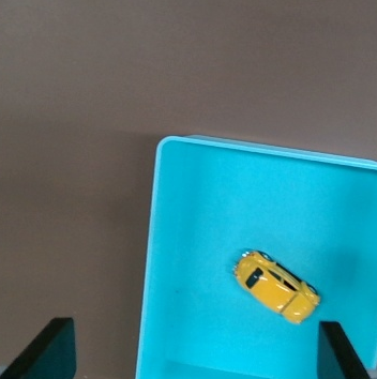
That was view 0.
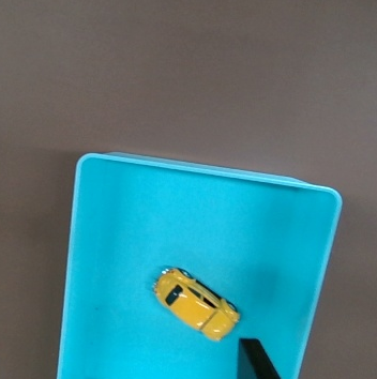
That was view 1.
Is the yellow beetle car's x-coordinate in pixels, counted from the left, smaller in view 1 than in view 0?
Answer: yes
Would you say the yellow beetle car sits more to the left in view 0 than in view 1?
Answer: no
